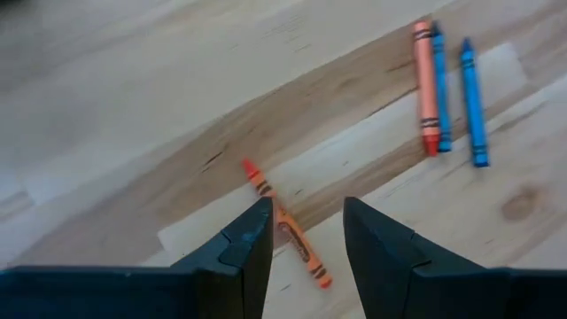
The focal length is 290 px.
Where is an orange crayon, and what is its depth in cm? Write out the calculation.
Pixel: (285, 225)
Opposite edges: (246, 160), (329, 286)
Apparent size = sqrt((329 - 246)^2 + (286 - 160)^2) = 151 px
Physical size ≈ 9.5 cm
Distance from the camera = focal length * physical size / apparent size = 290 * 9.5 / 151 = 18.2 cm
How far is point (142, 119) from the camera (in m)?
0.168
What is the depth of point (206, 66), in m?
0.175
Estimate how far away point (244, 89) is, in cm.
17.8
